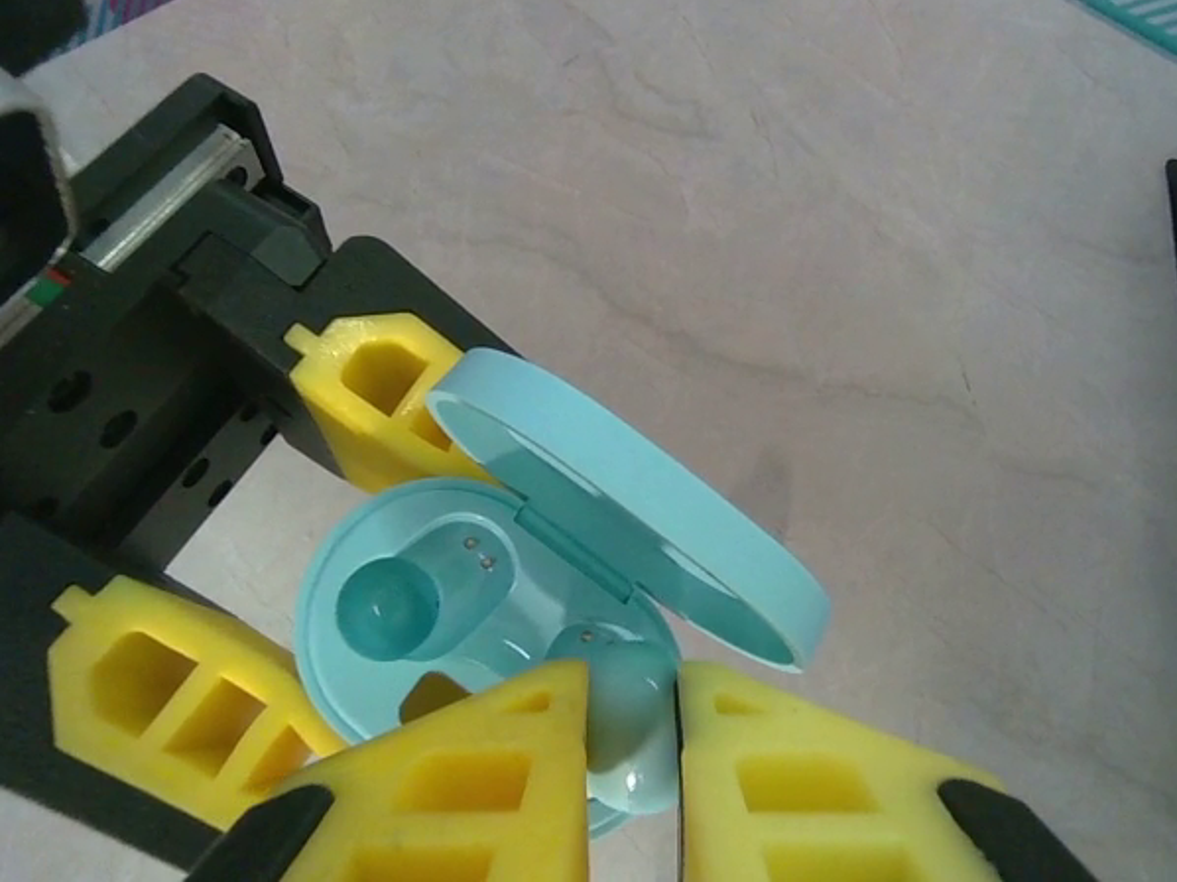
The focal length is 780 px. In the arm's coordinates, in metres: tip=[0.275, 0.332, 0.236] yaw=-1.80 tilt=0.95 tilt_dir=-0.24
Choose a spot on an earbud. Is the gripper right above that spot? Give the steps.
Earbud: at (634, 735)
Going straight down, the gripper lands at: (633, 703)
Offset right in the picture ≈ 0.000 m
Offset up in the picture ≈ -0.004 m
Picture right, in the arm's axes = (cos(yaw), sin(yaw)) = (cos(-1.80), sin(-1.80)) = (-0.227, -0.974)
Picture up, in the arm's axes = (-sin(yaw), cos(yaw)) = (0.974, -0.227)
Move = offset right × picture right + offset up × picture up = 0.000 × (-0.227, -0.974) + (-0.004) × (0.974, -0.227) = (-0.004, 0.001) m
New position = tip + move = (0.275, 0.332) + (-0.004, 0.001) = (0.271, 0.333) m
Distance to move = √((-0.004)² + 0.001²) = 0.004 m
Lined up (within 0.02 m)? 0.004 < 0.02, so yes
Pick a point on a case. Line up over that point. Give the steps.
Case: at (396, 567)
Going straight down, the gripper lands at: (633, 703)
Offset right in the picture ≈ -0.033 m
Offset up in the picture ≈ 0.020 m
Picture right, in the arm's axes = (cos(yaw), sin(yaw)) = (cos(-1.80), sin(-1.80)) = (-0.227, -0.974)
Picture up, in the arm's axes = (-sin(yaw), cos(yaw)) = (0.974, -0.227)
Move = offset right × picture right + offset up × picture up = -0.033 × (-0.227, -0.974) + 0.020 × (0.974, -0.227) = (0.027, 0.028) m
New position = tip + move = (0.275, 0.332) + (0.027, 0.028) = (0.302, 0.360) m
Distance to move = √(0.027² + 0.028²) = 0.039 m
Lined up already (within 0.02 m)? 0.039 ≥ 0.02, so no
